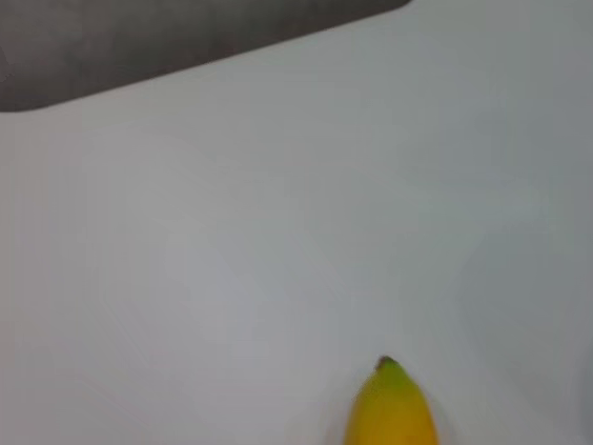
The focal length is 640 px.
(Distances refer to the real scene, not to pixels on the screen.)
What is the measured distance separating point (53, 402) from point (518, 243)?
0.763 ft

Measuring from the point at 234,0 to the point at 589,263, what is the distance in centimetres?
25.4

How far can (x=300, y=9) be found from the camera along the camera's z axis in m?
0.43

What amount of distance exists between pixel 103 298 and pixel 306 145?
0.14 m

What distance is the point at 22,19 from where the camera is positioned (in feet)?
1.13

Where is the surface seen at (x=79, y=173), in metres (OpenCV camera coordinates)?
(-0.118, -0.027, 0.346)

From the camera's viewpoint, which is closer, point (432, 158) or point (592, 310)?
point (592, 310)

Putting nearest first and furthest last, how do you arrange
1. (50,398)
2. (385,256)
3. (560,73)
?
(50,398) → (385,256) → (560,73)

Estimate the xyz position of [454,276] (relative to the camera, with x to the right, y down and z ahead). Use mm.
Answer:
(77, 26, 315)

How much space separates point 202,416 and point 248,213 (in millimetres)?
111

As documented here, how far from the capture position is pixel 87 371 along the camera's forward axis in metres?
0.28

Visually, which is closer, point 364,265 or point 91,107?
point 364,265

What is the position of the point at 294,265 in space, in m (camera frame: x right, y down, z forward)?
(-0.001, 0.021, 0.317)

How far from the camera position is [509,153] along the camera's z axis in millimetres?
370

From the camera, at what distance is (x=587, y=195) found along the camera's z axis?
0.35 meters

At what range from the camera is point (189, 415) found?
0.27 m

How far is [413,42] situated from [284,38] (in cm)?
8.8

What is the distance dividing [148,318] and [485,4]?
34.8 centimetres

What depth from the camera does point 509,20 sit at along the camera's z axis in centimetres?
47.3

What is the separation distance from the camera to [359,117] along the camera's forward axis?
1.276 feet

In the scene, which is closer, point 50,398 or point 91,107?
point 50,398

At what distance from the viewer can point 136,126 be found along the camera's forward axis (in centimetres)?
36.7

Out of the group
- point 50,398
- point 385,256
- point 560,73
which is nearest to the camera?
point 50,398
